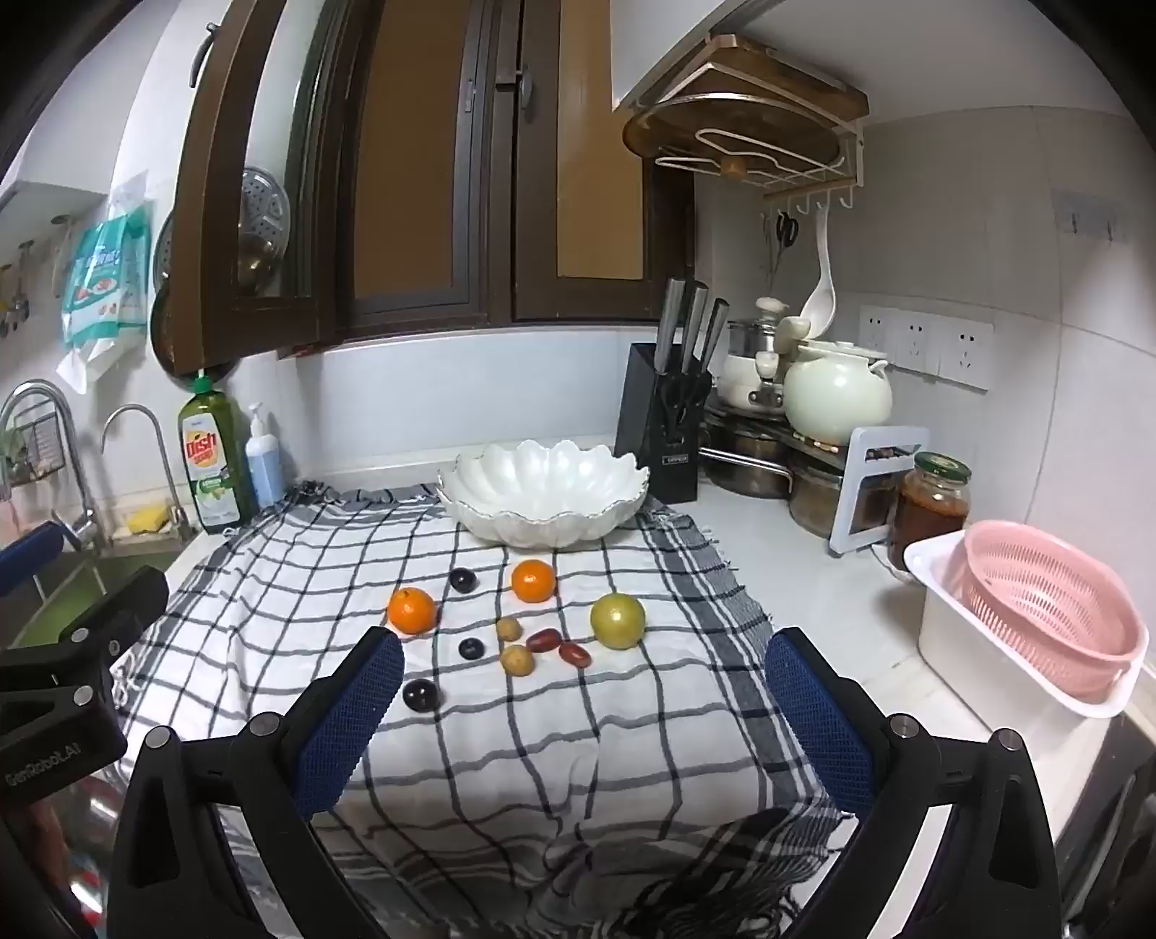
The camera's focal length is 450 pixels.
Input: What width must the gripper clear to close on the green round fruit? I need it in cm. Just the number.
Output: 4.6
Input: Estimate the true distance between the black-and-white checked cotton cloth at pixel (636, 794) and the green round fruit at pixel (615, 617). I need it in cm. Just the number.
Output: 15.3
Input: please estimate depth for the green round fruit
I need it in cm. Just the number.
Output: 36.2
